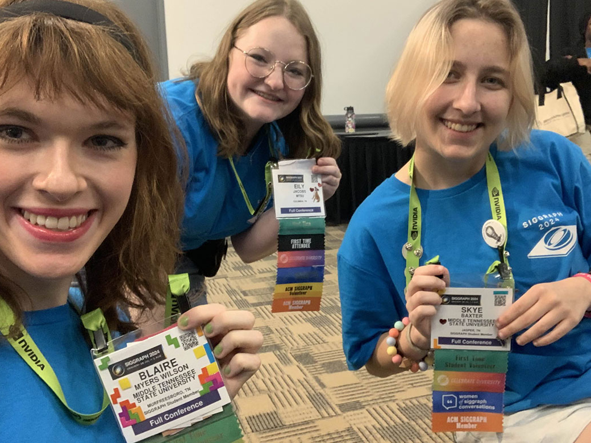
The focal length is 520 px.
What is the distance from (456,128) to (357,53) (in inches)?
207

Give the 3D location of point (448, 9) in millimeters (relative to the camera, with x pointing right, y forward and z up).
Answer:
(367, 1240, 510)

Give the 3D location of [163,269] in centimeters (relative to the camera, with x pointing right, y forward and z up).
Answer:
(-26, 102, -9)

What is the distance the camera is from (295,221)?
1547 mm

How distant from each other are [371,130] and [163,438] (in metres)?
5.42

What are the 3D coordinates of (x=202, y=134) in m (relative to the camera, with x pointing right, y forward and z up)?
(-0.29, 1.64, 0.27)

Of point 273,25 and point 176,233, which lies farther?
point 273,25

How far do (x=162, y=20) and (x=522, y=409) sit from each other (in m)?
5.45

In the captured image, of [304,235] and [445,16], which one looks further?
[304,235]

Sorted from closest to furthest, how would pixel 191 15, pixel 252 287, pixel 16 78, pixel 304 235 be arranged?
pixel 16 78
pixel 304 235
pixel 252 287
pixel 191 15

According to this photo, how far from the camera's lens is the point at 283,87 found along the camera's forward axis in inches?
63.3

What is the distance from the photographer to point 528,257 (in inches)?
47.9

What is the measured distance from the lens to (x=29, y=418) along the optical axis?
75cm

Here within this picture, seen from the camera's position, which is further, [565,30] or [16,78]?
[565,30]

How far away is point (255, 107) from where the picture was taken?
1617 millimetres

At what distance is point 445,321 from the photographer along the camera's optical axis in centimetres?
106

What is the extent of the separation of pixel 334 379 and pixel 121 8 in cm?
215

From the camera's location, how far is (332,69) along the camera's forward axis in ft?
20.2

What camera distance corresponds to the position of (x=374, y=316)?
1363mm

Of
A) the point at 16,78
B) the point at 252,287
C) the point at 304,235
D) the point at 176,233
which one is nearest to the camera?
the point at 16,78

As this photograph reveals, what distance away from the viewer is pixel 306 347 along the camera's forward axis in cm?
301

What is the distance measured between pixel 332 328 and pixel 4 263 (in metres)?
2.59

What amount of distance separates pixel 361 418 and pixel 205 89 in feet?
5.04
